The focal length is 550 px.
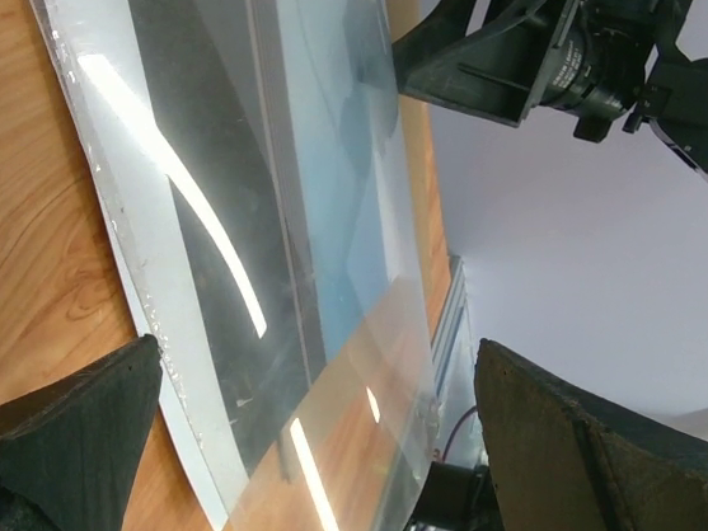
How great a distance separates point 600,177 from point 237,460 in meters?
0.513

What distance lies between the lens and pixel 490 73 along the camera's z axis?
34.3 centimetres

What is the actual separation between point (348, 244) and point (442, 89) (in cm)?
11.5

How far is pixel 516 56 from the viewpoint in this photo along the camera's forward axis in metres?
0.343

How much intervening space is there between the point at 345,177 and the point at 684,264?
486mm

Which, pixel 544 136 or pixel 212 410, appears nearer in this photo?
pixel 212 410

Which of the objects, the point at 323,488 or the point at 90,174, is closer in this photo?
the point at 90,174

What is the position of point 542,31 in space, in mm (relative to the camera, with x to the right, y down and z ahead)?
(111, -139, 336)

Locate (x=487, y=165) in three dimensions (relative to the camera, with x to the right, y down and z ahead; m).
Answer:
(0.152, -0.115, 0.648)

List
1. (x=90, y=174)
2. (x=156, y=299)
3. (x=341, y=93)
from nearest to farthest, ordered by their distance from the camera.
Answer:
(x=90, y=174)
(x=156, y=299)
(x=341, y=93)

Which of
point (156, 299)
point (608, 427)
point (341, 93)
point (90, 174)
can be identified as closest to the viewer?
point (608, 427)

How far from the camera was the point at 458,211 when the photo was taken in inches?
27.64

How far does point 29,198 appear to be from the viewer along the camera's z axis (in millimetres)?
160

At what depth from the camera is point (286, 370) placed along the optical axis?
309mm

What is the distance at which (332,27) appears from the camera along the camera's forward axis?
0.335 metres

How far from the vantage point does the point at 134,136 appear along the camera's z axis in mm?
194

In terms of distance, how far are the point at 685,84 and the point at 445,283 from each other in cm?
33.7

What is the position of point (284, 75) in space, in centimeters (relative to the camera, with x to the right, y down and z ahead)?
(-3.7, -9.8, 28.5)

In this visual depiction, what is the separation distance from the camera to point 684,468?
2.70 inches

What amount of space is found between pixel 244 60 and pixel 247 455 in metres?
0.193

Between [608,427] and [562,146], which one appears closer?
[608,427]

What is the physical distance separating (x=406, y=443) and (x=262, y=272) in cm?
32.9

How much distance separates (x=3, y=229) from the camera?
6.00 inches
